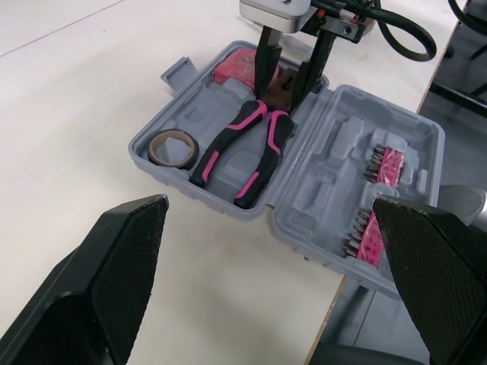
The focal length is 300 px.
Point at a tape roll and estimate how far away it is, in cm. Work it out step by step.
Position in the image: (178, 134)
Edge pixels: (149, 144), (198, 151)
Apparent size = √((198 - 149)² + (151 - 144)²) = 49 px
True size ≈ 4.2 cm
Distance = focal length × true size / apparent size = 300 × 4.2 / 49 = 25.7 cm
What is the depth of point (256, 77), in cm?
28.6
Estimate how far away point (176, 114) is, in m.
0.28
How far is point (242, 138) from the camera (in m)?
0.28
